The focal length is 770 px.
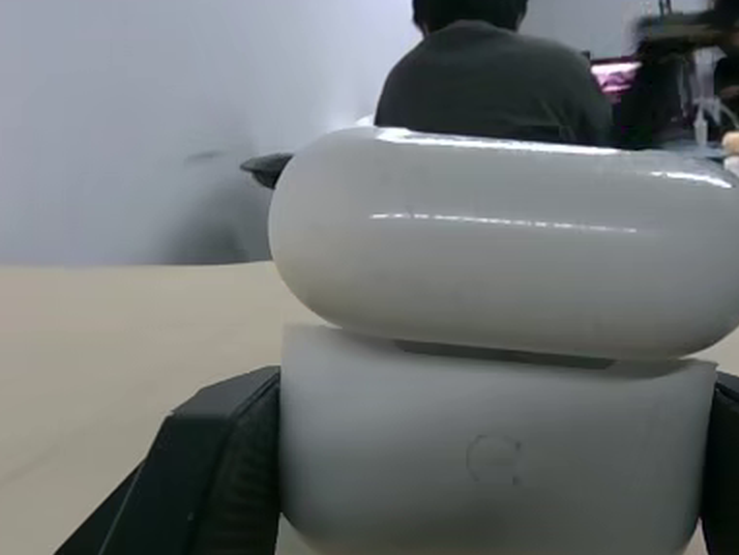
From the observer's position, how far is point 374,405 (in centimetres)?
8.2

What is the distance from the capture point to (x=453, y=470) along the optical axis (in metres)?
0.08

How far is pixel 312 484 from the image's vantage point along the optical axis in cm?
8.4

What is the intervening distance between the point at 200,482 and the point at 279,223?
2.9 cm

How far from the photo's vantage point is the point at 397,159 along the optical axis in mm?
83

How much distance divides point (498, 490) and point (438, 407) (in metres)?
0.01

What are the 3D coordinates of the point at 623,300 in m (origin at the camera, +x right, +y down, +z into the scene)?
(0.026, 0.002, 0.075)

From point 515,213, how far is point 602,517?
0.112 feet

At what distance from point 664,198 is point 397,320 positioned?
31 mm

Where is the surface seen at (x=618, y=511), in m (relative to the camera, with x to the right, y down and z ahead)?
(0.027, 0.025, 0.079)

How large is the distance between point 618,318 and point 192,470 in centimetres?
4.4

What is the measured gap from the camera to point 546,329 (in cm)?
7.7

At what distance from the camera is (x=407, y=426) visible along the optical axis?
81mm

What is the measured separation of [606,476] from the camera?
0.08 metres

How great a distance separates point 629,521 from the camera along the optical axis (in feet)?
0.26

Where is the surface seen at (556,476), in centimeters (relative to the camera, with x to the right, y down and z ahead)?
(2.0, 2.2, 7.9)

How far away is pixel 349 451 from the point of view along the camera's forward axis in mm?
83

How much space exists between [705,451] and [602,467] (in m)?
0.01
